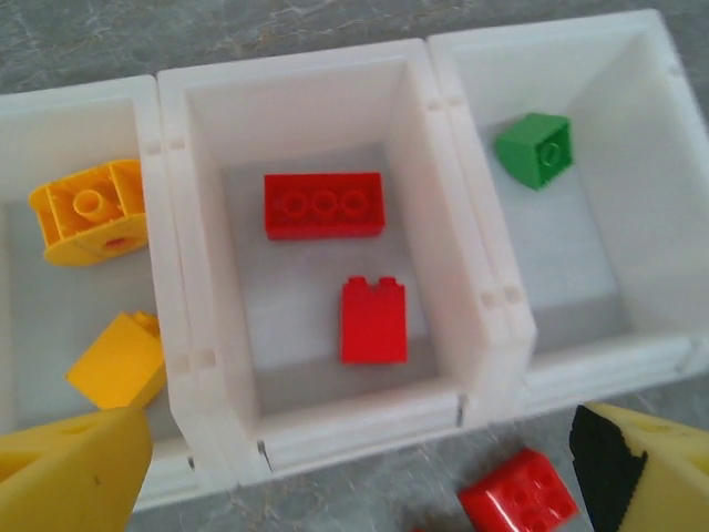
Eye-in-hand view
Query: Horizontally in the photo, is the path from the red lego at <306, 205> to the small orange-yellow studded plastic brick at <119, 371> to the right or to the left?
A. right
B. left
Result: B
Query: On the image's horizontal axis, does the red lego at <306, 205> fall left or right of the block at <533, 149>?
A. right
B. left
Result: B
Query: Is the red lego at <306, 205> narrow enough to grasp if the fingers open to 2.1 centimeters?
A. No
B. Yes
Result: A
